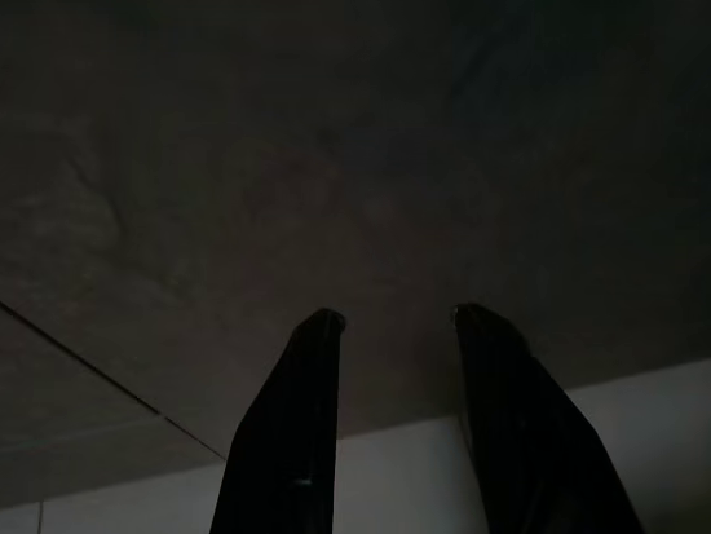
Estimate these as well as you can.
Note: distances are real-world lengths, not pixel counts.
the spot at pixel <136, 212> → the spot at pixel <250, 84> length:
8.3 centimeters
Distance (the spot at pixel <51, 111>, the spot at pixel <547, 181>):
21.5 centimeters
estimated depth of the spot at pixel <136, 212>:
21.9 centimeters
the spot at pixel <499, 117> depth:
21.0 centimeters
camera range to the spot at pixel <51, 111>:
16.4 centimeters
the spot at pixel <119, 135> z distance from camera:
17.9 centimeters
distance from camera to the spot at pixel <547, 181>:
26.0 centimeters
lens-to-spot at pixel <521, 160> distance:
24.1 centimeters
